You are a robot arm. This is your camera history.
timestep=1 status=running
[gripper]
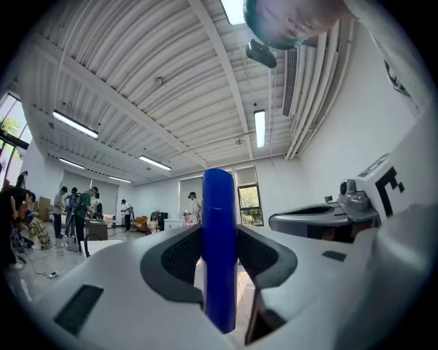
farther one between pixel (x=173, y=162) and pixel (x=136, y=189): pixel (x=136, y=189)
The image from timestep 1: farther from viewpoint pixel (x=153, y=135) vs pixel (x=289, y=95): pixel (x=153, y=135)
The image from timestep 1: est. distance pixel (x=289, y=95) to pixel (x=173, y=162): 12.9 ft
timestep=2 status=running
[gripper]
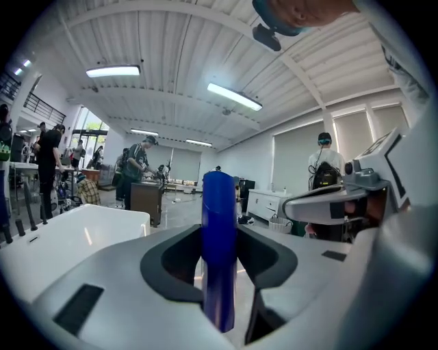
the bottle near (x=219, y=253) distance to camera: 0.2 ft
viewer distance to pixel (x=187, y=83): 5.7 ft
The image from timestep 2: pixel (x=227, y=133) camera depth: 13.8 ft
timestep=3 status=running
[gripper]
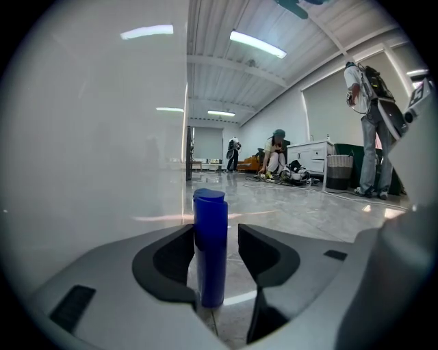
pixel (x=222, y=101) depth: 12.5 ft
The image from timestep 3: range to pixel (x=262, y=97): 10.6 ft
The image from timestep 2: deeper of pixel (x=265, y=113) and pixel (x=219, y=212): pixel (x=265, y=113)
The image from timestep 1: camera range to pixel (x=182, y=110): 5.6 ft
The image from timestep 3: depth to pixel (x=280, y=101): 9.2 ft
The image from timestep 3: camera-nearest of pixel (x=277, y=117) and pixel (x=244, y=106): pixel (x=277, y=117)
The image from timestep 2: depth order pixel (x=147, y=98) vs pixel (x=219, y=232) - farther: pixel (x=147, y=98)
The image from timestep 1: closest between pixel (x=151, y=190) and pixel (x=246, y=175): pixel (x=246, y=175)
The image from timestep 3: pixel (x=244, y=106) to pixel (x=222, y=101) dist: 3.3 ft
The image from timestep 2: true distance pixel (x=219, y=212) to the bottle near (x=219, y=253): 0.1 ft
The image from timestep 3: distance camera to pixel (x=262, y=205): 1.8 ft
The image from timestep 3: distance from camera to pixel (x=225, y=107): 12.9 ft
